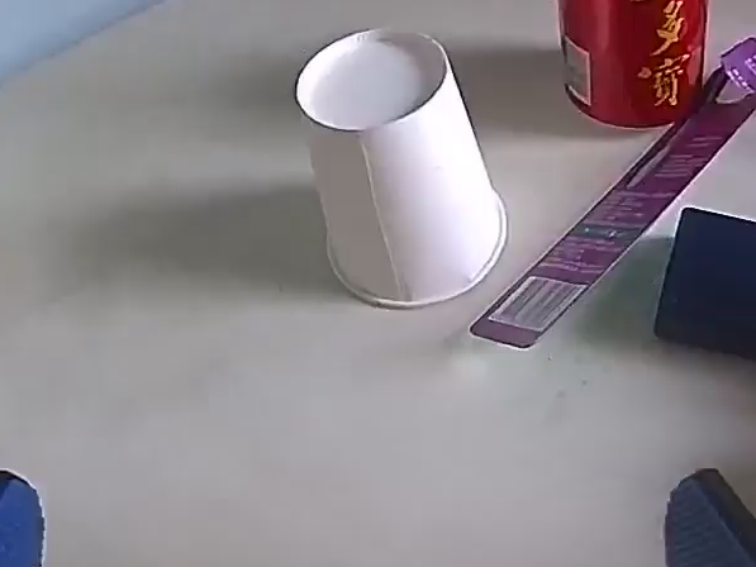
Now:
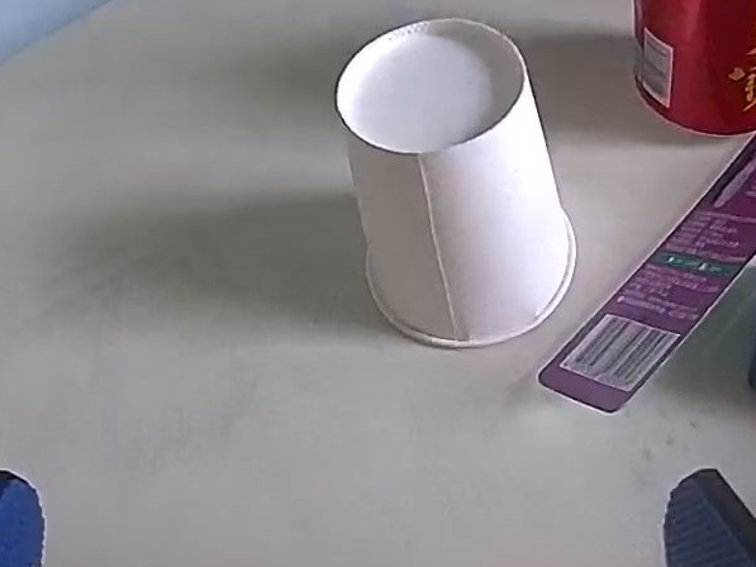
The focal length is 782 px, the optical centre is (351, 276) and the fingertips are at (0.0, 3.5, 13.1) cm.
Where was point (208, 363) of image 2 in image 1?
[185, 331]
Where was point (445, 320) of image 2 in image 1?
[391, 284]
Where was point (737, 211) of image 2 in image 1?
[646, 190]
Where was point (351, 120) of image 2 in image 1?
[308, 107]
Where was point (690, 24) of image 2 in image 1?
[602, 32]
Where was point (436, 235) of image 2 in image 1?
[378, 206]
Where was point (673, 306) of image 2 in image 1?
[584, 266]
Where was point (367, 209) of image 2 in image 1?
[325, 196]
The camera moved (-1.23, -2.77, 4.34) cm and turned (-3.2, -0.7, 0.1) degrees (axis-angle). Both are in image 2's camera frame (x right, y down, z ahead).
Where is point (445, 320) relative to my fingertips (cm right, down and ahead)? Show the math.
Match in image 1: (391, 284)
Lens distortion: small
Without the rotation = (391, 284) rotated by (3.2, 0.7, -0.1) degrees = (401, 240)
Parallax in y = 240 - 320 = -80 px
Pixels from centre = 240 - 276 = -36 px
Depth = (focal length * move down - pixels from centre * move ahead) / parallax = (782 * (-2.77) - (-36) * 4.34) / (-80) = (-2166.14 - (-156.24)) / (-80) = -2009.9 / (-80) = 25.1 cm
Right of the camera = (x - centre x) * depth / focal length = (445 - 351) * 25.1 / 782 = 3.0 cm
Down from the camera = (y - centre y) * depth / focal length = (320 - 276) * 25.1 / 782 = 1.4 cm
Offset = (right, down, depth) - fingertips = (3.0, 1.4, 25.1) - (0.0, 3.5, 13.1) = (3.0, -2.1, 12.0) cm
Is that point where the fingertips would close? no
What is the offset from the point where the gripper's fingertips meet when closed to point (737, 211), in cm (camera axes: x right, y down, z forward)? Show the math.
Match in image 1: (646, 190)
Lens distortion: too large to triangulate
Depth by eye ~ 24.0 cm
Right of the camera ~ 13.0 cm
Down from the camera ~ -2.2 cm
Offset = (right, down, depth) - fingertips = (13.0, -2.2, 24.0) - (0.0, 3.5, 13.1) = (13.0, -5.7, 10.9) cm
Is that point where the fingertips would close? no
